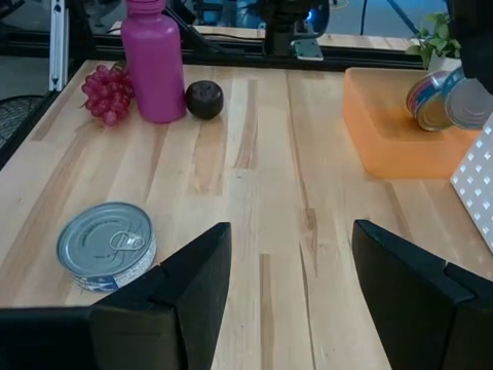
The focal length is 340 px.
From the camera's viewpoint, the closer of the bottle and the dark red round fruit near [203, 97] is the bottle.
Measured across, the dark red round fruit near [203, 97] comes to 2.1 inches.
